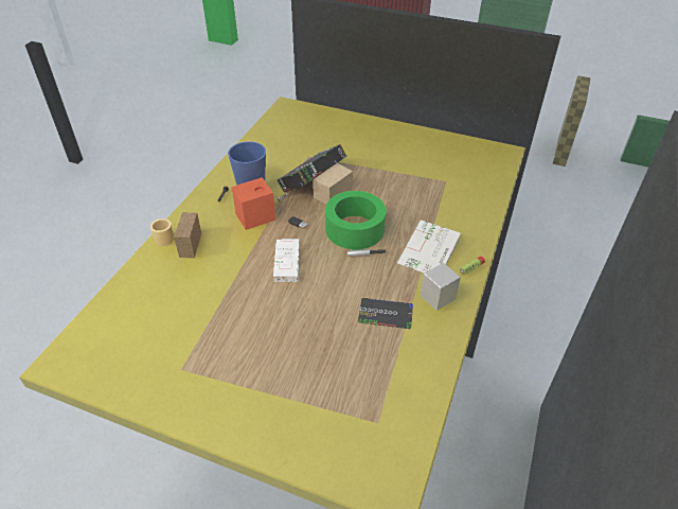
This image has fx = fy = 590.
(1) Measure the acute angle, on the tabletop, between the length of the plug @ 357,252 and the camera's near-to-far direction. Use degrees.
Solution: 84 degrees
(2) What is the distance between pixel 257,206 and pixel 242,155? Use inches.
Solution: 5 in
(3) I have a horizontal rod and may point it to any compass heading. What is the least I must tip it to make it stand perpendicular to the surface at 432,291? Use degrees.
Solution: 0 degrees
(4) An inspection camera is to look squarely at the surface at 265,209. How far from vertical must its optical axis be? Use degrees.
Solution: 90 degrees
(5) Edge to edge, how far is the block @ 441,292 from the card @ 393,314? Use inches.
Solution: 1 in
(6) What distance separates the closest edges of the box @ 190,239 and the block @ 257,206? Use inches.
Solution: 3 in
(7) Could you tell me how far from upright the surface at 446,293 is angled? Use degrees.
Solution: 0 degrees
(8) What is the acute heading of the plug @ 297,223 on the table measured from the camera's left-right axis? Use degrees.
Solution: 34 degrees
